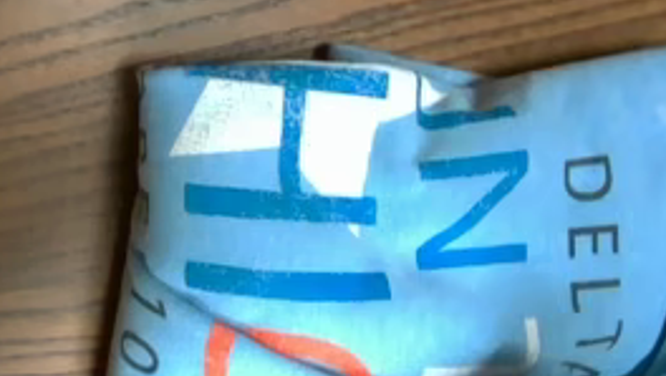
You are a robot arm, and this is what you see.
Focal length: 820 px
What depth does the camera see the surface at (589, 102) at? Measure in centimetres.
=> 25.3 centimetres or so.
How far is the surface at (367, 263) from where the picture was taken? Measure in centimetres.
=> 23.1 centimetres or so.
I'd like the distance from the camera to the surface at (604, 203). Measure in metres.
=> Close to 0.253 metres.
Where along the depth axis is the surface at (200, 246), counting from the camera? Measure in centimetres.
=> It's roughly 21.3 centimetres from the lens.
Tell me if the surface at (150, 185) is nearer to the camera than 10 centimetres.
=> no
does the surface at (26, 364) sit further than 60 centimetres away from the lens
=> no
